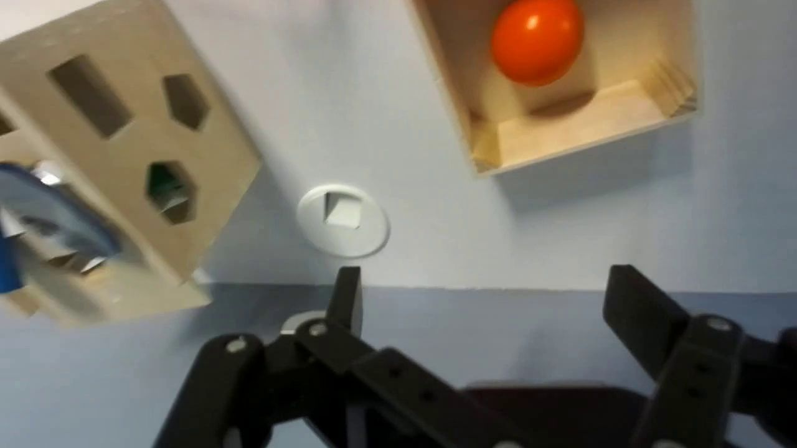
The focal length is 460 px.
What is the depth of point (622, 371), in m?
0.356
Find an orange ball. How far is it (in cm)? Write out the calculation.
Location: (538, 32)
Opposite edges: (491, 42), (582, 42)
Apparent span = 582 - 491 = 91 px
Physical span: about 4.7 cm
Depth = focal length * physical span / apparent span = 460 * 4.7 / 91 = 23.8 cm
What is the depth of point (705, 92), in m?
0.297
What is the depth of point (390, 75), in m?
0.312
